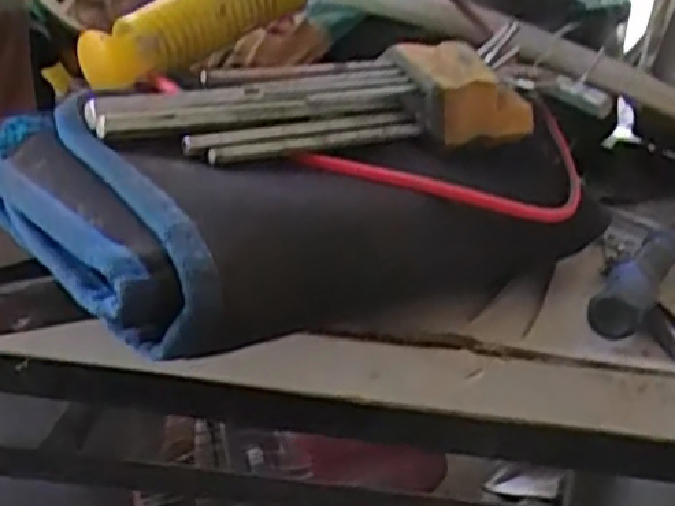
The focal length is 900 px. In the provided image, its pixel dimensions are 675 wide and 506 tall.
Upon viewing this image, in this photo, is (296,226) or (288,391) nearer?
(296,226)

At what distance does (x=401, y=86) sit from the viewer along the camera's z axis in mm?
351

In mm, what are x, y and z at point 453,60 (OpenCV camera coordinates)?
(48, -79, 374)

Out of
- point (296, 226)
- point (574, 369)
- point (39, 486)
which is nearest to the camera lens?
point (296, 226)

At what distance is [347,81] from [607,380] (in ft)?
0.477

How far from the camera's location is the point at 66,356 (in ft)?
1.076

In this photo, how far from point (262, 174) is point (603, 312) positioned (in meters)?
0.133

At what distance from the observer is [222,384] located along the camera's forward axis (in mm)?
333

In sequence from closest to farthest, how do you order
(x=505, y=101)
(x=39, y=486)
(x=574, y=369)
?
(x=574, y=369) < (x=505, y=101) < (x=39, y=486)

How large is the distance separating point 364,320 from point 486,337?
0.046m

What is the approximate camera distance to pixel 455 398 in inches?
13.08

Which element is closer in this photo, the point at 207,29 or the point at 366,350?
the point at 366,350

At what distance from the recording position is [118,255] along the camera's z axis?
24.4cm

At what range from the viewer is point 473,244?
13.07 inches

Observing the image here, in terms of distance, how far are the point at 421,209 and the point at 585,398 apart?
9.1 cm

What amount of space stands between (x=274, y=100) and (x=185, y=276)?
10.0 centimetres

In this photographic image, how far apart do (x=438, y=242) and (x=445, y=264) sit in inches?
0.54

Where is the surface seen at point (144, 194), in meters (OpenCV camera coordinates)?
(-0.055, -0.017, 0.256)

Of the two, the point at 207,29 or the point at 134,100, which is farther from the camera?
the point at 207,29

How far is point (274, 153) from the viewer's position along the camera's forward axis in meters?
0.316

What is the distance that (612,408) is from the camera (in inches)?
12.91

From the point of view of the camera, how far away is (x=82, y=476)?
44.8 centimetres

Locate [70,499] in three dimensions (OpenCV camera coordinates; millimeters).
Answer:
(-303, 280, 1010)
